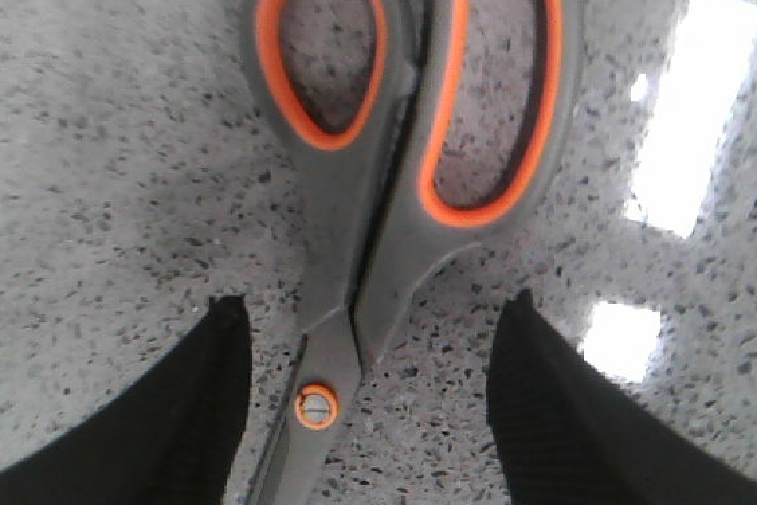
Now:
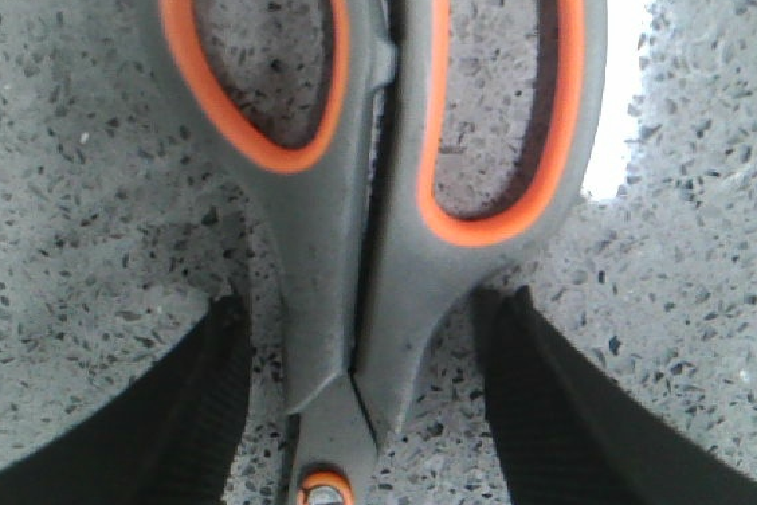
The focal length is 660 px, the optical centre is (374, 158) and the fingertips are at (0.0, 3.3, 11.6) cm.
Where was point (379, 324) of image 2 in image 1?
[375, 273]
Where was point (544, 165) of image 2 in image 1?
[519, 173]
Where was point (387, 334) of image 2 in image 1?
[380, 283]
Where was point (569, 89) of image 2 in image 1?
[544, 115]
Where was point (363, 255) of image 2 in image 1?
[372, 222]
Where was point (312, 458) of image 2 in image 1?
[311, 373]
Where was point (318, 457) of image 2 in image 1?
[316, 373]
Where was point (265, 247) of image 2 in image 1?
[301, 206]
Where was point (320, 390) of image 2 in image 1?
[325, 318]
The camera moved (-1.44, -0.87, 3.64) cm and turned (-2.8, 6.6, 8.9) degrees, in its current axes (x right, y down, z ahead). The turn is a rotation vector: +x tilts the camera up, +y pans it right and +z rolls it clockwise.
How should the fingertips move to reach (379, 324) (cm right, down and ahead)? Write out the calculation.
In image 1: (375, 273)
Lens distortion: small
Without the rotation = (375, 273) rotated by (2.8, -6.6, -8.9) degrees = (315, 245)
Disparity in y = 245 - 324 = -79 px
Pixels from centre = 245 - 158 = 87 px
Depth = (focal length × move down - pixels from centre × move ahead) / disparity = (660 × (-0.87) - 87 × 3.64) / (-79) = (-574.2 - 316.68) / (-79) = -890.88 / (-79) = 11.3 cm
Right of the camera = (x - centre x) × depth / focal length = (379 - 374) × 11.3 / 660 = 0.1 cm
Down from the camera = (y - centre y) × depth / focal length = (324 - 158) × 11.3 / 660 = 2.8 cm
Offset = (right, down, depth) - fingertips = (0.1, 2.8, 11.3) - (0.0, 3.3, 11.6) = (0.1, -0.5, -0.3) cm
Would the fingertips close on that exact spot? yes
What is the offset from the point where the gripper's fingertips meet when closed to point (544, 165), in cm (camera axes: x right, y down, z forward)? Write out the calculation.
In image 1: (519, 173)
Lens distortion: small
Without the rotation = (519, 173) rotated by (2.8, -6.6, -8.9) degrees = (439, 124)
Disparity in x = 439 - 544 = -105 px
Pixels from centre = 439 - 374 = 65 px
Depth = (focal length × move right - pixels from centre × move ahead) / disparity = (660 × (-1.44) - 65 × 3.64) / (-105) = (-950.4 - 236.6) / (-105) = -1187 / (-105) = 11.3 cm
Right of the camera = (x - centre x) × depth / focal length = (544 - 374) × 11.3 / 660 = 2.9 cm
Down from the camera = (y - centre y) × depth / focal length = (165 - 158) × 11.3 / 660 = 0.1 cm
Offset = (right, down, depth) - fingertips = (2.9, 0.1, 11.3) - (0.0, 3.3, 11.6) = (2.9, -3.2, -0.3) cm
Would the fingertips close on that exact spot? no
